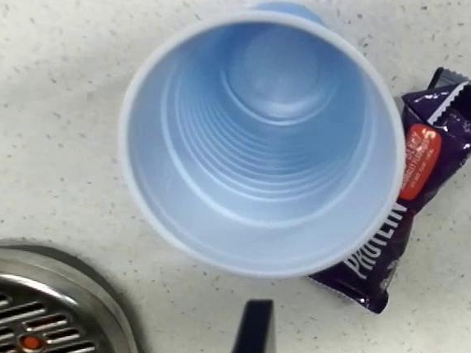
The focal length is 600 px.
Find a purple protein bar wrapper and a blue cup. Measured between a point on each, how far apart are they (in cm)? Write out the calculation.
Purple protein bar wrapper: at (454, 115), depth ≈ 28.0 cm
Blue cup: at (261, 142), depth ≈ 28.7 cm
Gap in the image plane ≈ 9.2 cm
Depth gap = 28.7 − 28.0 = 0.7 cm
Total distance = √(gap in the image plane² + depth gap²) = √(9.2² + 0.7²) = 9.2 cm
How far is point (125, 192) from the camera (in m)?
0.33
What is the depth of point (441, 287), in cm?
37.1
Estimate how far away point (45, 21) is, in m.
0.28
